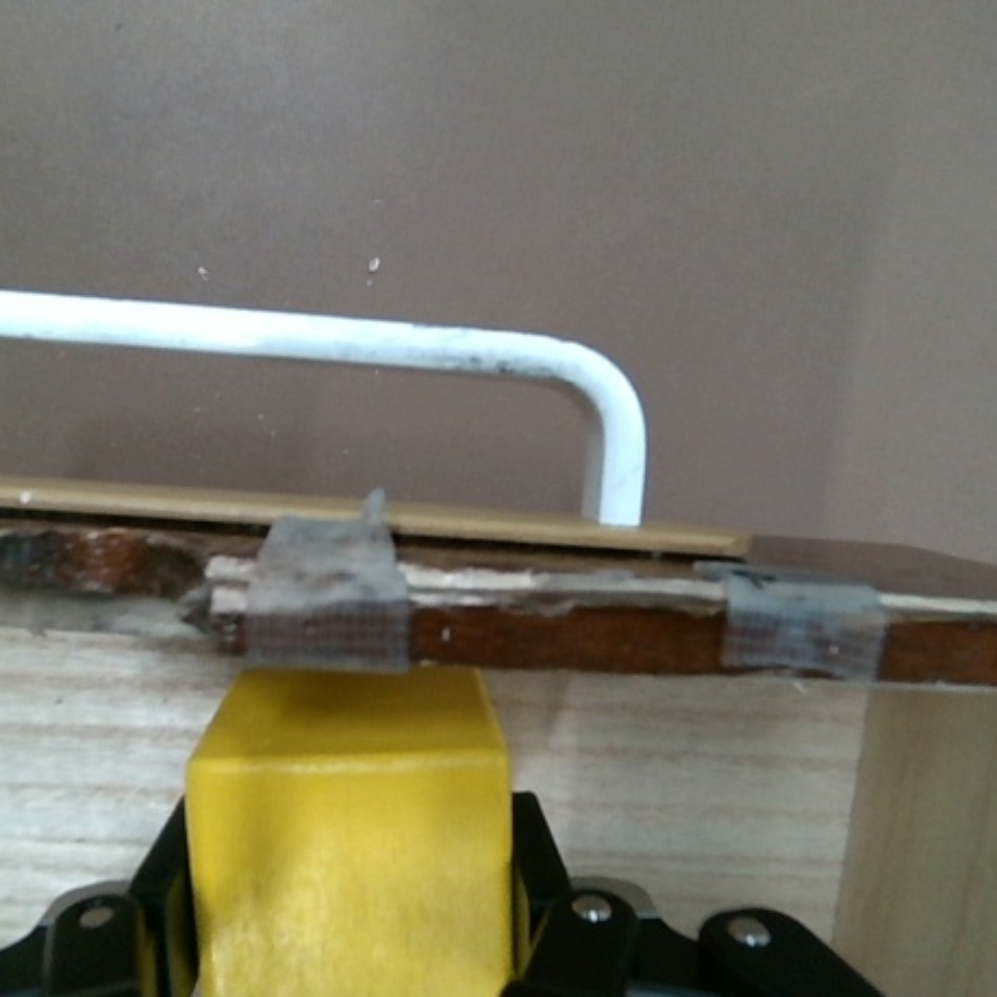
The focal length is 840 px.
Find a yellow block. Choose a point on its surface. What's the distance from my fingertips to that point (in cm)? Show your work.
Where the fingertips would meet: pixel (360, 830), depth: about 16.4 cm
Yellow block: pixel (350, 793), depth: about 12.8 cm
Forward = object depth - fingertip depth = 12.8 - 16.4 = -3.6 cm
Right of the fingertips: about 0.1 cm
Down from the fingertips: about -1.9 cm
Total distance = sqrt(forward^2 + right^2 + down^2) = sqrt((-3.6)^2 + 0.1^2 + (-1.9)^2) = 4.1 cm
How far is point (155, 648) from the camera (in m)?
0.167
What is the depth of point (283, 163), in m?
0.259
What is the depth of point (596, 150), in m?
0.264
